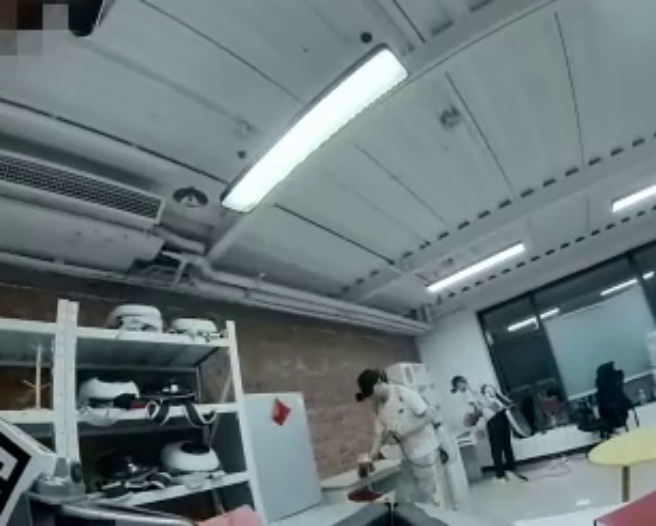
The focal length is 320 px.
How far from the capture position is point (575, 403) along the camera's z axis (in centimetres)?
344.2

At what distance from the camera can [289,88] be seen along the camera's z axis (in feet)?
6.048

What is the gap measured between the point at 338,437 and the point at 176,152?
2.986 metres

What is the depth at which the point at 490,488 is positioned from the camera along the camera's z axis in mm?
2945

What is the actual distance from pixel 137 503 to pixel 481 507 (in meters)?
3.084

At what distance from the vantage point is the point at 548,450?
10.743ft

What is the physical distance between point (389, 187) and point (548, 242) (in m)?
2.783

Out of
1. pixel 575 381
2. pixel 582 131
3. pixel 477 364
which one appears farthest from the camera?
pixel 477 364

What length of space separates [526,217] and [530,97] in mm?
1308

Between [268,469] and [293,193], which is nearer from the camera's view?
[268,469]

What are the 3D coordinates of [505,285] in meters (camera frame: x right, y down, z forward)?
(2.732, 0.256, 4.584)

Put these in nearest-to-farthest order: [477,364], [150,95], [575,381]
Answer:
[150,95], [575,381], [477,364]

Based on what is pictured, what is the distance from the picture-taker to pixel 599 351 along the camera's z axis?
347.0 cm

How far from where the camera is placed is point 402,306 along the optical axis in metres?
5.097

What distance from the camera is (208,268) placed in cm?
264.1

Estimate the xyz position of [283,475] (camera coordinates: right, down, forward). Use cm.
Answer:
(-35.5, 139.4, 188.9)

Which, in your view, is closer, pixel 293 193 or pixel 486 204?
pixel 293 193

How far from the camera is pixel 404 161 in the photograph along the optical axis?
96.59 inches

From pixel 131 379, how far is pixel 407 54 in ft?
8.827

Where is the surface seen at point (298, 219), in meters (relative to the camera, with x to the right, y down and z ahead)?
(-0.258, -0.378, 2.895)

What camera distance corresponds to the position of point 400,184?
2.687 metres

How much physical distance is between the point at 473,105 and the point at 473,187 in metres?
0.917

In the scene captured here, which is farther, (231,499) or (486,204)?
(486,204)
